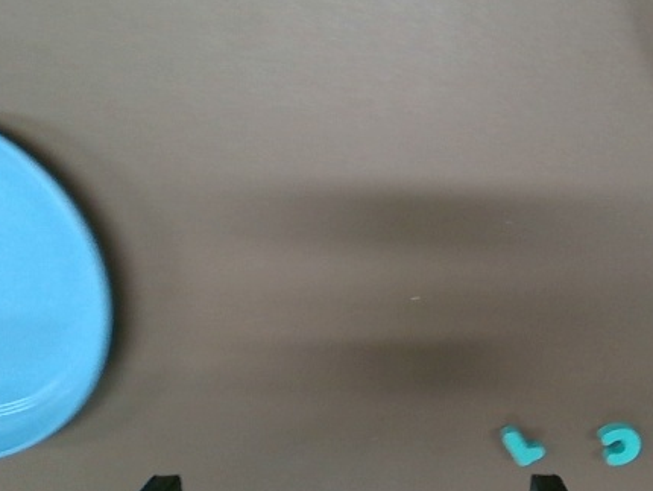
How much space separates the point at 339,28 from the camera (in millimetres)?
300

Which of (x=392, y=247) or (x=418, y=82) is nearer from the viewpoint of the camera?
(x=418, y=82)

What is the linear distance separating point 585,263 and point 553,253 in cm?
1.9

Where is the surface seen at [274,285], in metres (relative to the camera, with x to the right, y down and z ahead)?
(-0.029, 0.022, 0.336)

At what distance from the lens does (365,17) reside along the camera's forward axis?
0.976ft

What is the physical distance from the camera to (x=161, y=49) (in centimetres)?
31.3

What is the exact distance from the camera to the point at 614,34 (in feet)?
0.93

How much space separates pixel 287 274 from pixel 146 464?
153 millimetres

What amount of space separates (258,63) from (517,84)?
0.13m

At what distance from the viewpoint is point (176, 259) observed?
0.34 meters

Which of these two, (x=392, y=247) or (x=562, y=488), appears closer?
(x=562, y=488)

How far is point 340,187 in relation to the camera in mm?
319

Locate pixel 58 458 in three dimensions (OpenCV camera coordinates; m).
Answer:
(-0.164, 0.131, 0.377)

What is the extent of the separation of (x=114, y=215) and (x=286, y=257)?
9.6 cm

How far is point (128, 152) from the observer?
327 millimetres

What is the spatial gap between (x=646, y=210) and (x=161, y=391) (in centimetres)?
29.5

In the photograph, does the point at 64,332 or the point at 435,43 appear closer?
the point at 435,43

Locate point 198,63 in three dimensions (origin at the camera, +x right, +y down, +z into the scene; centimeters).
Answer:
(-6.5, -9.3, 31.2)

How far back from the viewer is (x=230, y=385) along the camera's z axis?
353 mm

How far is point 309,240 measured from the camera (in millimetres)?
328

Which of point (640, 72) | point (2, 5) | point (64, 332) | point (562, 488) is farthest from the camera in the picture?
point (64, 332)

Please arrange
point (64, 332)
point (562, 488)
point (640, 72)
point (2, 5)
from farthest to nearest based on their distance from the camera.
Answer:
point (64, 332), point (2, 5), point (640, 72), point (562, 488)

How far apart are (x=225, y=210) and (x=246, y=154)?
0.03 meters
